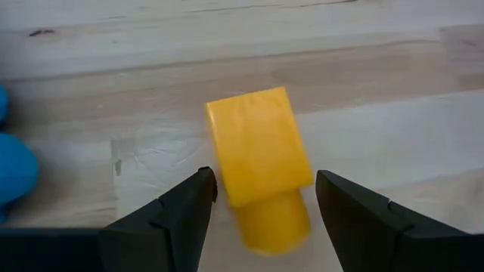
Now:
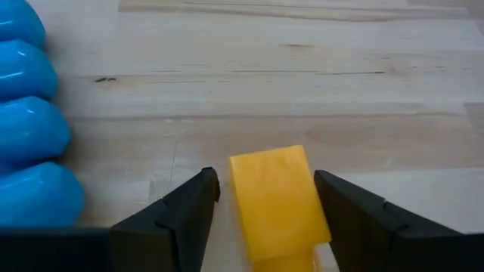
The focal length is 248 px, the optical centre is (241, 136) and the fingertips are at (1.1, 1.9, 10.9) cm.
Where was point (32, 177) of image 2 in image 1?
out of view
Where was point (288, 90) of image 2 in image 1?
[251, 28]
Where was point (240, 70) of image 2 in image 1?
[196, 10]
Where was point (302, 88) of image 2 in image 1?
[267, 24]
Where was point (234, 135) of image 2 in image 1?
[198, 83]
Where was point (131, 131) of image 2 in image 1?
[82, 88]
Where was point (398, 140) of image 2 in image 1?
[369, 74]
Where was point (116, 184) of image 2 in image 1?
[72, 147]
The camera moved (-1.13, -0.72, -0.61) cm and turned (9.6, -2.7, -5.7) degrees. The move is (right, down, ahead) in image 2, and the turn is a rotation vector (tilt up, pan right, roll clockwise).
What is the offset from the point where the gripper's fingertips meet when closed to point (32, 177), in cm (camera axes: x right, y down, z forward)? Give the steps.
Match in image 1: out of view, so can't triangulate
Estimated depth ~ 8.9 cm
Right of the camera ~ -7.7 cm
Down from the camera ~ 1.5 cm
From the fingertips = (right, down, depth) - fingertips = (-7.7, 1.5, 8.9) - (1.1, 1.9, 10.9) = (-8.8, -0.4, -2.0) cm
Would the fingertips close on that exact spot? no
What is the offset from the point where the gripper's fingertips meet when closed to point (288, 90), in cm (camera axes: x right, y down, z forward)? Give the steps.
Match in image 1: (251, 28)
Lens distortion: small
With the camera's turn undone = (251, 28) rotated by (-9.6, 2.7, 5.7) degrees = (270, 76)
Shift in x = 270 - 288 = -18 px
Pixels from centre = 270 - 241 = 29 px
Depth = (focal length * move right - pixels from centre * move ahead) / shift = (248 * (-1.13) - 29 * (-0.61)) / (-18) = (-280.24 - (-17.69)) / (-18) = -262.55 / (-18) = 14.6 cm
Right of the camera = (x - centre x) * depth / focal length = (288 - 241) * 14.6 / 248 = 2.8 cm
Down from the camera = (y - centre y) * depth / focal length = (90 - 136) * 14.6 / 248 = -2.7 cm
From the fingertips = (right, down, depth) - fingertips = (2.8, -2.7, 14.6) - (1.1, 1.9, 10.9) = (1.7, -4.6, 3.7) cm
Would the fingertips close on that exact spot? no
